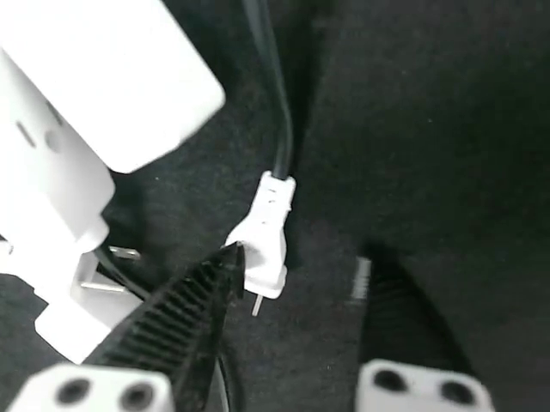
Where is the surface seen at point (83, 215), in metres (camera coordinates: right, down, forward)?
(-0.048, 0.004, 0.101)

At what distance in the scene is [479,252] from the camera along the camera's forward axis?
0.12 metres

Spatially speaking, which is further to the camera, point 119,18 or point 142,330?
point 142,330

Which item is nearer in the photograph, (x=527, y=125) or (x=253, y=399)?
(x=527, y=125)

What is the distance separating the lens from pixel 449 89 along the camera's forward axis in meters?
0.09

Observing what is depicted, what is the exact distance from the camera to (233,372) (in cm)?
17.2

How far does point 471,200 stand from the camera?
0.11 m

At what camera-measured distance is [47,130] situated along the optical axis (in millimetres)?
91

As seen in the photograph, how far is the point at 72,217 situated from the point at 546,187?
12.1 centimetres

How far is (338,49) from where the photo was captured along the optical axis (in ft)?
0.28

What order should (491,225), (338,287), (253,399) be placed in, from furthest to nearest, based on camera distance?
(253,399) → (338,287) → (491,225)

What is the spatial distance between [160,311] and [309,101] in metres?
0.06

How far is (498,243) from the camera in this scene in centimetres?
11.4

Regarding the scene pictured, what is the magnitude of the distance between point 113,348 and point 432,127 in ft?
0.29

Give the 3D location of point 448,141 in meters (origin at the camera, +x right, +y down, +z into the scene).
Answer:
(0.044, -0.015, 0.097)

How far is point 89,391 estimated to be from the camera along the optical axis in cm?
7.1

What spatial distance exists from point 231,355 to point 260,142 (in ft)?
0.34
